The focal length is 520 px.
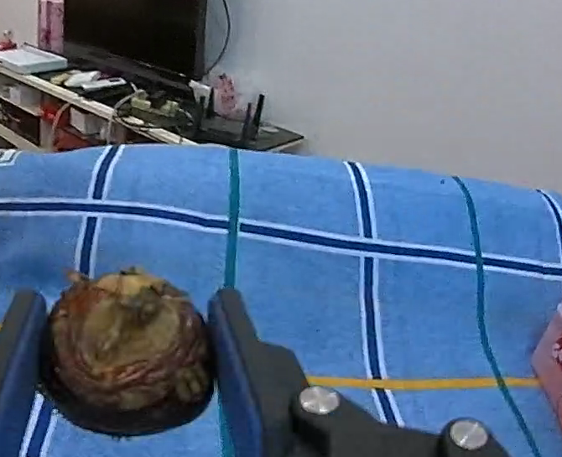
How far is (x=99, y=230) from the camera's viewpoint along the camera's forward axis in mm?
263

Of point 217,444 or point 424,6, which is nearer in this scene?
point 217,444

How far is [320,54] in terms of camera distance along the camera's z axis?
150.8 cm

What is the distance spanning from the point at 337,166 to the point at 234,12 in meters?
1.474

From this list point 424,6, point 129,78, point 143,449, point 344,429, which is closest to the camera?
point 344,429

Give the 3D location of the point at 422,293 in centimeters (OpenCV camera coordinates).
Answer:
(8.4, 3.8, 29.1)

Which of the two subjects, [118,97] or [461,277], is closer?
[461,277]

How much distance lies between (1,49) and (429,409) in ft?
7.761

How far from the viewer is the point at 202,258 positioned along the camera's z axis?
26.7cm

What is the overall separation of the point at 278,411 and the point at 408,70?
56.12 inches

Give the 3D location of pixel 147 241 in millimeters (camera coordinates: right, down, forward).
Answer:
(-70, 7, 265)

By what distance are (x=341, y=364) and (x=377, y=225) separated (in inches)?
3.43

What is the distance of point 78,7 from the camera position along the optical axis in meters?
1.821

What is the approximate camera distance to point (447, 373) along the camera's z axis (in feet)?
0.864

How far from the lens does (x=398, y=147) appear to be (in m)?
1.470

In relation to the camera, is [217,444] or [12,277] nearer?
[217,444]

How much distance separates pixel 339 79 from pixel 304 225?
4.275 feet

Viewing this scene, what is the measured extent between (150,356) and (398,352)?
0.195m

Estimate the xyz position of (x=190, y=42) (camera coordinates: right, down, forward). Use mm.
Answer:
(-279, -611, 1592)

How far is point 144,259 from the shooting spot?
0.855ft

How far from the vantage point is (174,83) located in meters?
1.629

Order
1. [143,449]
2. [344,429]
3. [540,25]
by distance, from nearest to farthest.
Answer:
[344,429]
[143,449]
[540,25]

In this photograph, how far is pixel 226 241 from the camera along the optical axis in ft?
0.900
